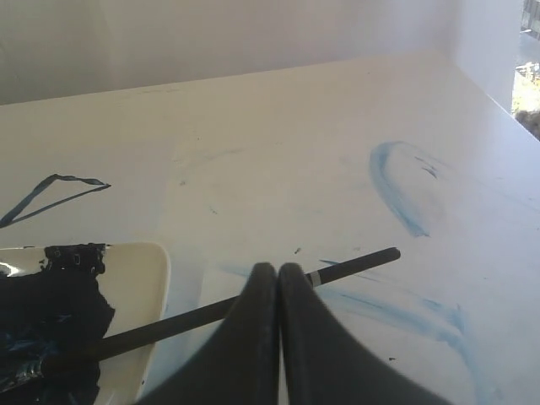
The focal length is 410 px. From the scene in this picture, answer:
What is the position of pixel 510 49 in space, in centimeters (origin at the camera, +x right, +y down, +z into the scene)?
(43.1, -24.1, 75.1)

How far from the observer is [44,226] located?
0.42 metres

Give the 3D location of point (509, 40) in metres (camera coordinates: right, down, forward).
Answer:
(0.424, -0.255, 0.741)

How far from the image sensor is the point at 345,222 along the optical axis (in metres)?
0.37

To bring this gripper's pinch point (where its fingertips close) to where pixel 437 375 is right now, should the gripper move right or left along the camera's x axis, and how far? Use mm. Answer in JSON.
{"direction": "right", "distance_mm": 100}

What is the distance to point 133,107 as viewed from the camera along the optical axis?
634mm

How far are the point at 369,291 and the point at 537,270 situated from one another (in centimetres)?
12.2

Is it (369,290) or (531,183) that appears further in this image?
(531,183)

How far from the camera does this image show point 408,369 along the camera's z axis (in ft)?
0.85

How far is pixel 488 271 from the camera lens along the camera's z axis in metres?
0.31

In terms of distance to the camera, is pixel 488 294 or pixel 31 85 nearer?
pixel 488 294

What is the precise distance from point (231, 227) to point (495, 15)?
63.1 centimetres

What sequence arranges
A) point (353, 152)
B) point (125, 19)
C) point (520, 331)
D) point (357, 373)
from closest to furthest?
point (357, 373) → point (520, 331) → point (353, 152) → point (125, 19)

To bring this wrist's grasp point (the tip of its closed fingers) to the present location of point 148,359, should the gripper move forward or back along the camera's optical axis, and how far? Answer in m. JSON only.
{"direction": "forward", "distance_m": 0.159}

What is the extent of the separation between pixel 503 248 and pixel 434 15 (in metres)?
0.53

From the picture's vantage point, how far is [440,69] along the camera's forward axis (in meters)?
0.62

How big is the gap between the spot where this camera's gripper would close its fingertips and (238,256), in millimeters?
234

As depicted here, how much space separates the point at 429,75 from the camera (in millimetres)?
606

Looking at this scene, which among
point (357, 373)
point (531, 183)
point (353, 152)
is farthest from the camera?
point (353, 152)

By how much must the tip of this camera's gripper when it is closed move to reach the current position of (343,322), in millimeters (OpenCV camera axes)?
(50, 62, 169)

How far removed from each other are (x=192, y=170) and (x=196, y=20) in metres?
0.36

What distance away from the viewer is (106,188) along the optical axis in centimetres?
46.0

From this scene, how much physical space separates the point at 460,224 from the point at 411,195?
53mm

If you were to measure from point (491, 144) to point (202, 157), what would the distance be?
0.32 metres

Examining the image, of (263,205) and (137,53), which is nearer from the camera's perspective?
(263,205)

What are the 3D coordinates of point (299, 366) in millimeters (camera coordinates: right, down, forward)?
(5, 30, 69)

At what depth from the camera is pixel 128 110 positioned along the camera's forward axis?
628 mm
